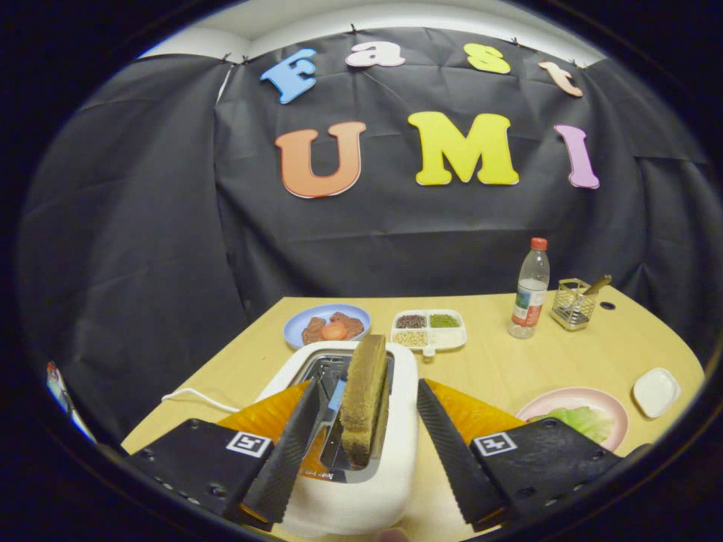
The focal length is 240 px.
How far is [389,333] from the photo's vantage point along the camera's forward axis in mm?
511

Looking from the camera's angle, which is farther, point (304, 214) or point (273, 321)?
point (304, 214)

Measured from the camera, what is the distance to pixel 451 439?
0.069 m

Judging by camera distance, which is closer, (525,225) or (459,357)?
(459,357)

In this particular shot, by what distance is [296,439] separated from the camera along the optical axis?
0.079 metres

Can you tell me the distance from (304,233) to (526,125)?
951mm

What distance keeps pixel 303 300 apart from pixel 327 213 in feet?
1.108

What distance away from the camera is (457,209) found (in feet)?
2.381

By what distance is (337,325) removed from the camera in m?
0.524

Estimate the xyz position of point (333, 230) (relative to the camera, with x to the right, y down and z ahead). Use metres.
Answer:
(-0.094, -0.152, 0.791)

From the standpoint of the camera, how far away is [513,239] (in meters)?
0.709

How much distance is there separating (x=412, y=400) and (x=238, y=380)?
1.246 ft

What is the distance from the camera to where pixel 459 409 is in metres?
0.092

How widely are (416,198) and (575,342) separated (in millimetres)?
659

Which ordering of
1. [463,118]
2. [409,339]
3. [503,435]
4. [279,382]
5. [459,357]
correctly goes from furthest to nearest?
[463,118] → [409,339] → [459,357] → [279,382] → [503,435]

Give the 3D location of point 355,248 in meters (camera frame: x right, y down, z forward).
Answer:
(-0.022, -0.087, 0.799)

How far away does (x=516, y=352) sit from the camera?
37.1cm
